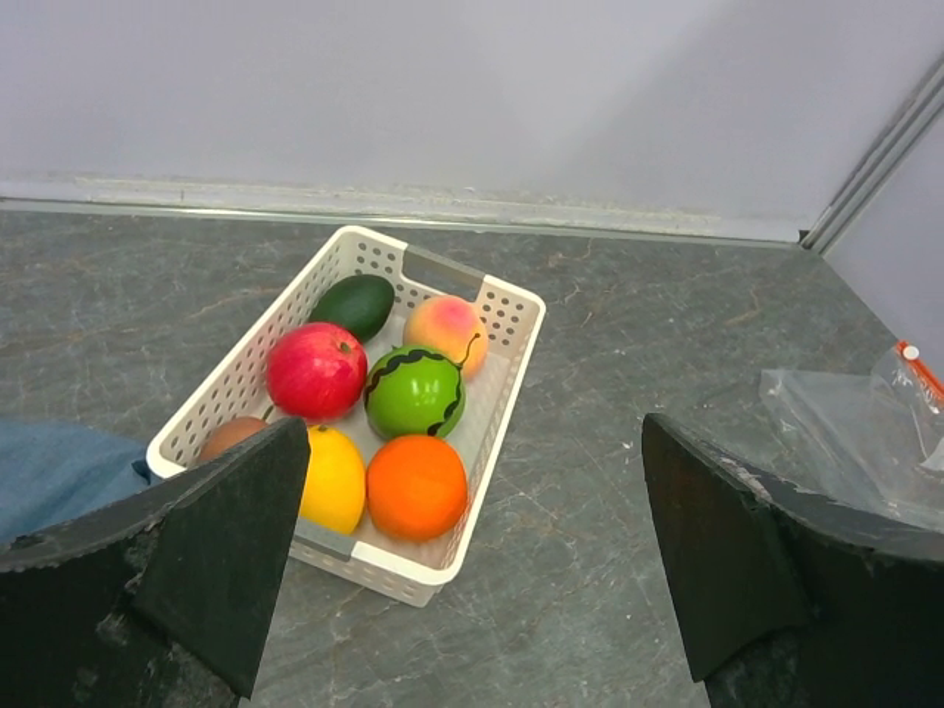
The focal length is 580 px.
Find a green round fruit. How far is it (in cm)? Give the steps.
Pixel: (415, 391)
Endpoints: (365, 391), (463, 391)
Size in the image = 463 - 365 = 98 px
Real size ~ 7.8 cm
Distance from the camera = focal length * real size / size in the image = 580 * 7.8 / 98 = 46.2 cm
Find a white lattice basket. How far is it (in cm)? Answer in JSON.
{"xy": [404, 571], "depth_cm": 34.3}
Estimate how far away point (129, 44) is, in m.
0.534
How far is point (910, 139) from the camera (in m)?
0.813
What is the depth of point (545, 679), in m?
0.398
